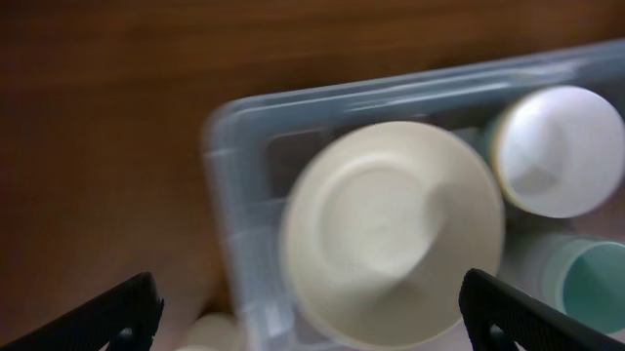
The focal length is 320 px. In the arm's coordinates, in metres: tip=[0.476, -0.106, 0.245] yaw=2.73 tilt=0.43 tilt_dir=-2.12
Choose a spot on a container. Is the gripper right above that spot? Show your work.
Container: at (459, 88)
Spot straight below the gripper: (300, 207)
Gap right in the picture ≈ 0.123 m
Gap up in the picture ≈ 0.098 m
Picture right, in the arm's axes = (cos(yaw), sin(yaw)) = (cos(2.73), sin(2.73)) = (-0.916, 0.400)
Picture up, in the arm's axes = (-sin(yaw), cos(yaw)) = (-0.400, -0.916)
Move = gap right × picture right + gap up × picture up = 0.123 × (-0.916, 0.400) + 0.098 × (-0.400, -0.916) = (-0.152, -0.041) m
Goal = tip + move = (0.476, -0.106) + (-0.152, -0.041) = (0.324, -0.147) m
Distance to move = √((-0.152)² + (-0.041)²) = 0.157 m
Lined up (within 0.02 m)? 0.157 ≥ 0.02, so no
